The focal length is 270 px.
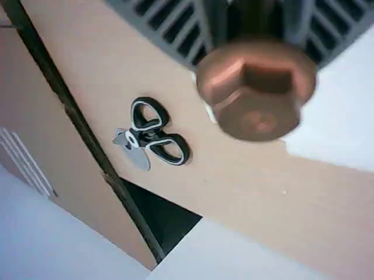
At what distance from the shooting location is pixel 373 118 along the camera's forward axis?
0.093m

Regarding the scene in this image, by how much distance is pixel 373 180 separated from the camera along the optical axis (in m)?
0.106
